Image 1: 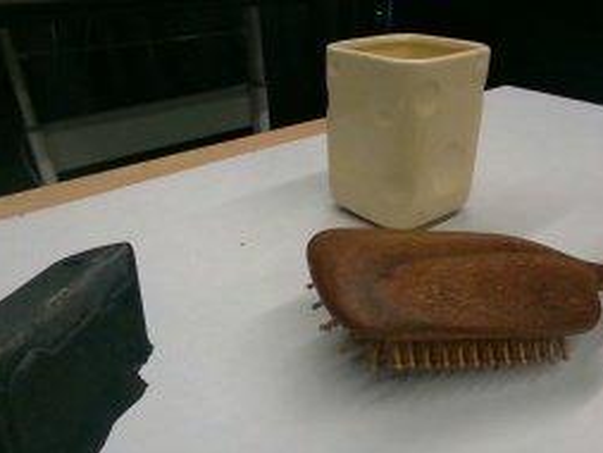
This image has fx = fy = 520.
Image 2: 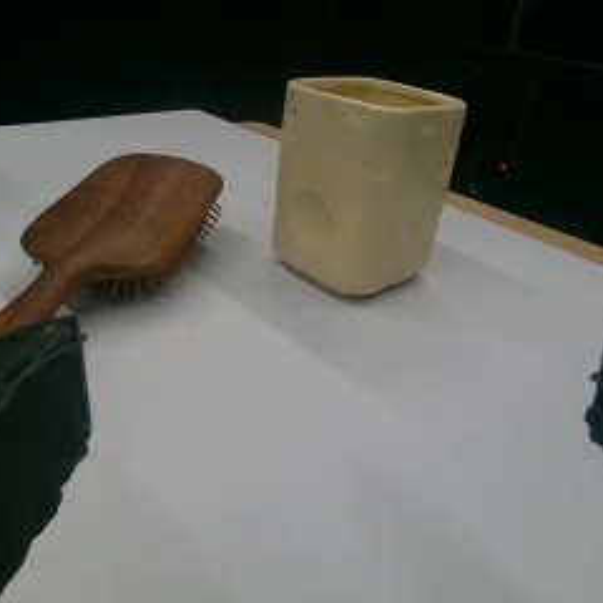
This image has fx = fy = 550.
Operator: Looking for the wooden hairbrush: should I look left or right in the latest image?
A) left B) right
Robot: A
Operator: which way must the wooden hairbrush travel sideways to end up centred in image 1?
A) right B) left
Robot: B
